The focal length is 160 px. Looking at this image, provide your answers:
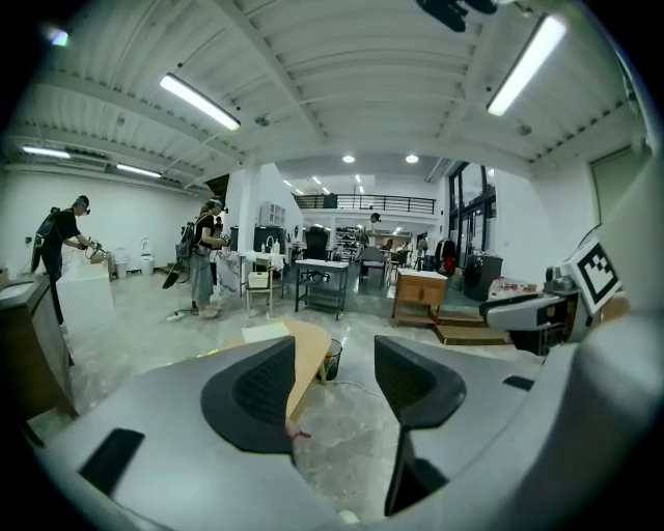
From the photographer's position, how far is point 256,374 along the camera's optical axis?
5.5 cm

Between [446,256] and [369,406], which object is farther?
[446,256]

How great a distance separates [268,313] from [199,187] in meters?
4.664

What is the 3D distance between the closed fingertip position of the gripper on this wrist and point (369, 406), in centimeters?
115.8

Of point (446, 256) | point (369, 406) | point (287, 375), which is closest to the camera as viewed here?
point (287, 375)

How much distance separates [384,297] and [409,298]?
1.724 feet

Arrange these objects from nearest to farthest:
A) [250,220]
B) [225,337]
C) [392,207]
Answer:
[225,337] < [250,220] < [392,207]

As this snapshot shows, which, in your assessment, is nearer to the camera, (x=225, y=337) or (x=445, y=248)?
(x=225, y=337)

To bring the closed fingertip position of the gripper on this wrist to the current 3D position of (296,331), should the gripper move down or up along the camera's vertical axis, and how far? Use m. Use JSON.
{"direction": "down", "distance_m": 0.390}

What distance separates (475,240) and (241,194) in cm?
642.2

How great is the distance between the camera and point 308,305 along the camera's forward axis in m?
2.543

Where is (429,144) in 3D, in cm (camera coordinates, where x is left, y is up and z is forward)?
(-143.6, 183.9, 185.5)

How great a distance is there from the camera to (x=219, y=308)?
195.3cm

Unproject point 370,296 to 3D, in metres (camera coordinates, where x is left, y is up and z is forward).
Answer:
(-0.545, -0.512, 2.377)

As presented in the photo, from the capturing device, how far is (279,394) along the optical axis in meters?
0.067

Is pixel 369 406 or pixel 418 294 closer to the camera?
pixel 369 406

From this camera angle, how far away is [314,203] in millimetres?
5938

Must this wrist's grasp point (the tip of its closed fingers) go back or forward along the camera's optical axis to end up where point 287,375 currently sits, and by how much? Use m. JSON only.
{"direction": "back", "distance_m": 0.034}

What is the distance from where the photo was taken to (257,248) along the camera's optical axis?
2.868 m

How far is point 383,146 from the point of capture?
2.072 meters

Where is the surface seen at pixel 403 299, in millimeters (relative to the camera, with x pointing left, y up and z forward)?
(-860, -461, 1889)

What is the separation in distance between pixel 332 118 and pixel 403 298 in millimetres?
2691

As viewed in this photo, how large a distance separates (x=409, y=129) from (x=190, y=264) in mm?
3472

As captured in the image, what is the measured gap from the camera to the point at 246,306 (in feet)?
7.159

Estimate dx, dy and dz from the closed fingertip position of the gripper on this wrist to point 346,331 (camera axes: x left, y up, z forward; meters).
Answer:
(-0.114, -0.782, 1.710)

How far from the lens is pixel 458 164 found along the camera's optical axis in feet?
13.040

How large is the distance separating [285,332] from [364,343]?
1092 millimetres
